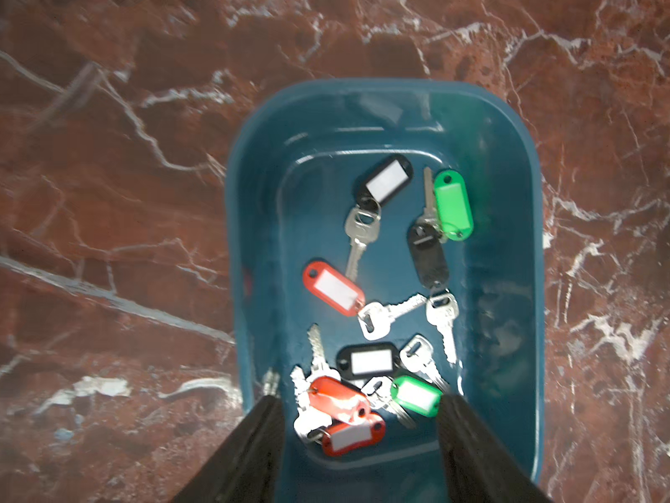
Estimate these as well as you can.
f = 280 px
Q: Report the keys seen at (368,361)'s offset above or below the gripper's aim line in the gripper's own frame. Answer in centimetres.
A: 7.5 cm down
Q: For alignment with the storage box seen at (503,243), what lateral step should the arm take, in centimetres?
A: 9.2 cm right
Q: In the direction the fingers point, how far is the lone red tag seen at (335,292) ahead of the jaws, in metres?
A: about 0.105 m
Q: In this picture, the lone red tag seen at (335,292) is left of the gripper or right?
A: left
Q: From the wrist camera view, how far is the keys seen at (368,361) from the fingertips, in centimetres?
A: about 11.6 cm
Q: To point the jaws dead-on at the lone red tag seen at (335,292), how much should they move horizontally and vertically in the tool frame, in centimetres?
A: 1.8 cm left and 2.8 cm down
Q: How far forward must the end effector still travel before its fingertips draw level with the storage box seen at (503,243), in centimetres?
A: about 10.2 cm
